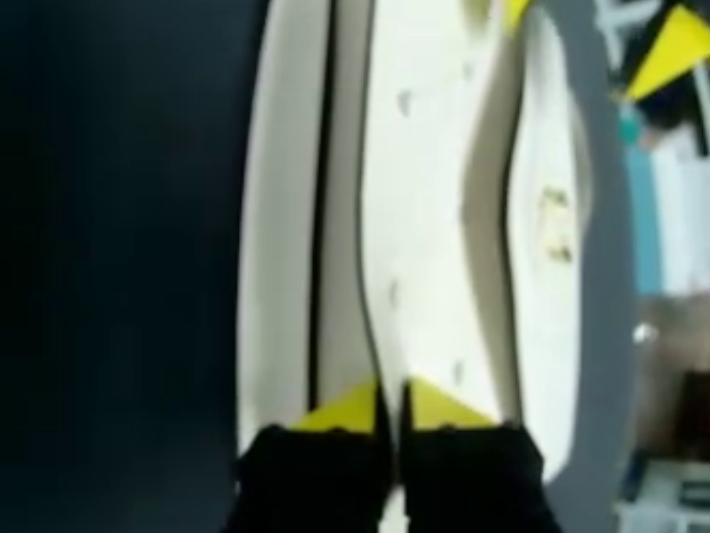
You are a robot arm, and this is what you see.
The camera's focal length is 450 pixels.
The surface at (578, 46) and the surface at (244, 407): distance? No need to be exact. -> 39 cm.
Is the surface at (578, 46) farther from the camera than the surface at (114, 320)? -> Yes.
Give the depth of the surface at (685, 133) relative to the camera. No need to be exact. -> 213 cm.
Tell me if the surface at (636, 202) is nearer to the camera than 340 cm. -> Yes.
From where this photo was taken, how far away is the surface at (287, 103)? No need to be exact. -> 15 cm.
